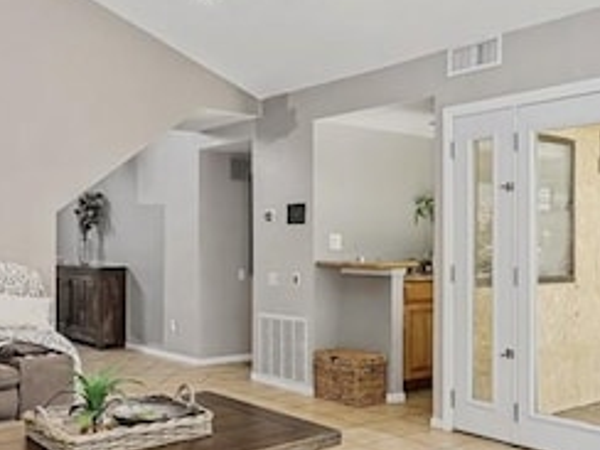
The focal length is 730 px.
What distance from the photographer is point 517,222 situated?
15.2ft

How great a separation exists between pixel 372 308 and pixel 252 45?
2.42 m

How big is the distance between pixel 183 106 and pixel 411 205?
2.37 metres

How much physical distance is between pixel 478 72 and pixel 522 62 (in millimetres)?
345

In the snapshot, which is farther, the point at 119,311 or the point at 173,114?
the point at 119,311

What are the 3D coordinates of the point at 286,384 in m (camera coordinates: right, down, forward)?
(-0.13, 1.43, 6.49)

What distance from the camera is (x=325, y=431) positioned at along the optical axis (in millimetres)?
2995

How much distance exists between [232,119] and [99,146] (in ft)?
4.59

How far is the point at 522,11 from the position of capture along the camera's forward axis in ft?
14.6

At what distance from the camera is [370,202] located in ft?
21.7

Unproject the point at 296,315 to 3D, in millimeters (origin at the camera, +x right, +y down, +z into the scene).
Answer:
(-40, 802, 6386)

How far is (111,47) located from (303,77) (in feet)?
5.21

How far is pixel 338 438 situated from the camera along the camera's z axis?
2.96 m

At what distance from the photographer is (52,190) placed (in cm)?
572

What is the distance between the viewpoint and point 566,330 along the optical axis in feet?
14.7

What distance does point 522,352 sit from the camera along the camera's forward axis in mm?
4596

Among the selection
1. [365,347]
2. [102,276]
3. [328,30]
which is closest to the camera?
[328,30]

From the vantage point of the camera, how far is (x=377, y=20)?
4.99m

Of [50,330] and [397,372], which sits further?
[397,372]

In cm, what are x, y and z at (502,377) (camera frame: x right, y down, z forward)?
(130, 98, 471)

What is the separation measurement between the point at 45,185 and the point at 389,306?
9.72 ft

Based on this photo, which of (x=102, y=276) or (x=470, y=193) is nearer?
(x=470, y=193)

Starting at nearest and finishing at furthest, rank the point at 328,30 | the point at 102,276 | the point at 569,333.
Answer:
the point at 569,333
the point at 328,30
the point at 102,276
